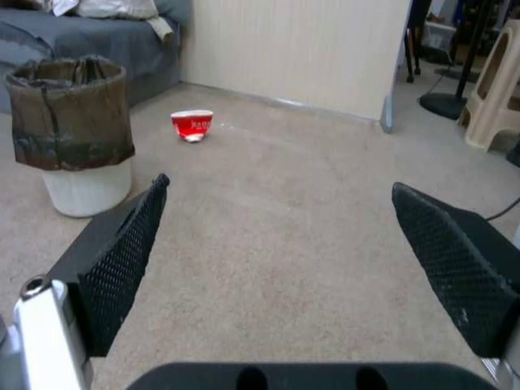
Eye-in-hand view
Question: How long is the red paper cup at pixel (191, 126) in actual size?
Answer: I make the red paper cup at pixel (191, 126) about 5.4 inches.

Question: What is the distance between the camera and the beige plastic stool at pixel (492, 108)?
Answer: I'd estimate 45.1 inches.

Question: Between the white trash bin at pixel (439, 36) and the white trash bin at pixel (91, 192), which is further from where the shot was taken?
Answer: The more distant is the white trash bin at pixel (439, 36).

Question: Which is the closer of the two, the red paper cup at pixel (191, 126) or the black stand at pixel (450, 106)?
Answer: It looks like the red paper cup is nearer.

